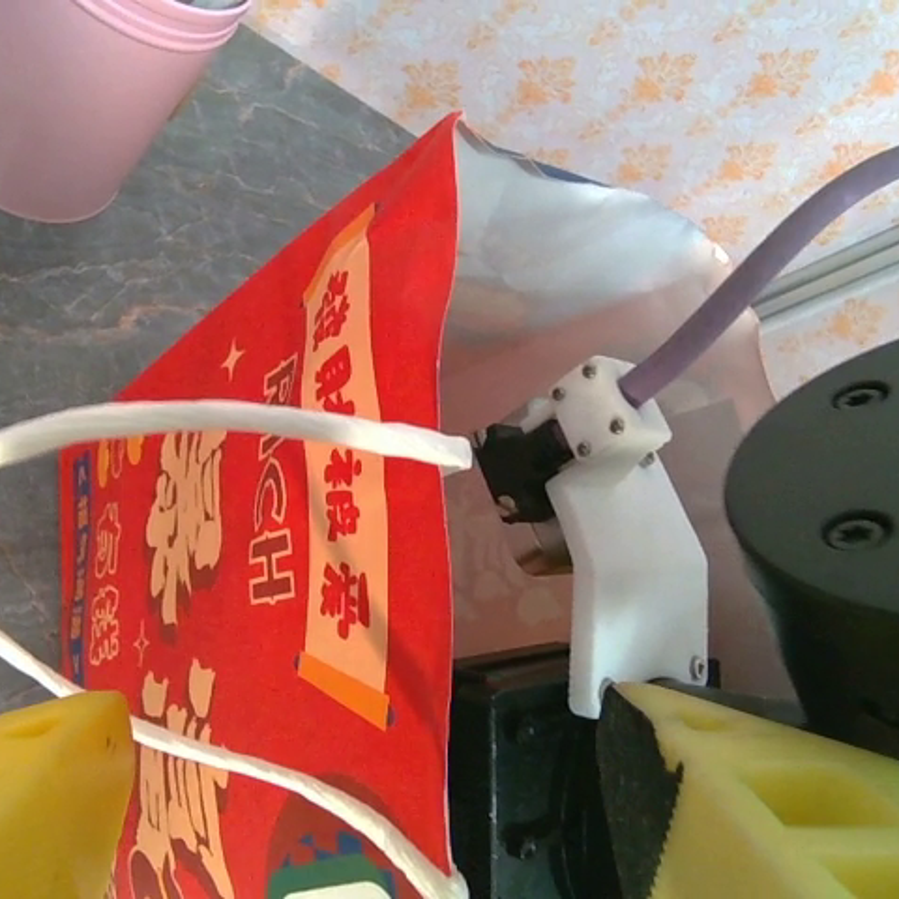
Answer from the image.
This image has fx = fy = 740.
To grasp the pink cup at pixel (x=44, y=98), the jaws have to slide left.
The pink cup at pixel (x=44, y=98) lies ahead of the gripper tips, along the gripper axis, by 27.8 cm.
